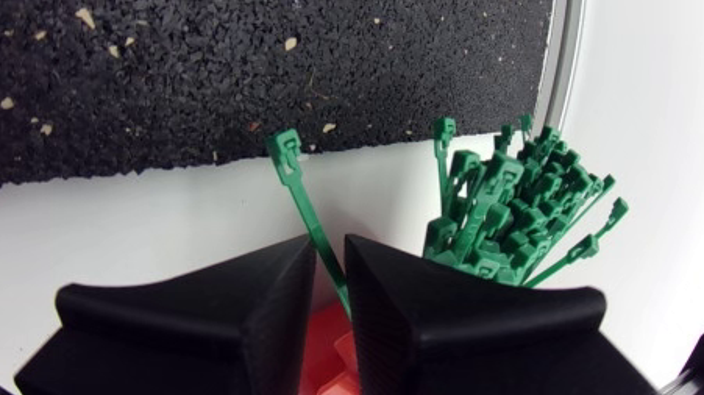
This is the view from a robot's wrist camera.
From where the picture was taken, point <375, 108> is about 15.1cm away.
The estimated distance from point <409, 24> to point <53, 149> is 14.5cm.
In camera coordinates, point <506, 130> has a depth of 15.9cm.
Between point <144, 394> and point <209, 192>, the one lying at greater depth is point <209, 192>.
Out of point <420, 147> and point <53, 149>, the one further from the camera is point <420, 147>.
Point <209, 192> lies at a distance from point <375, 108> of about 7.8cm.
